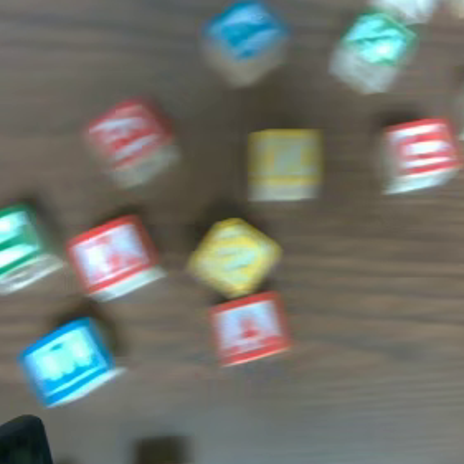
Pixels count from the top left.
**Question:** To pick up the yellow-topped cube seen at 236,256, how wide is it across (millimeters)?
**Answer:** 36 mm

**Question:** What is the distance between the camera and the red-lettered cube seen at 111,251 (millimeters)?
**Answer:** 264 mm

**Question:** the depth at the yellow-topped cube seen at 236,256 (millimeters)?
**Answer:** 270 mm

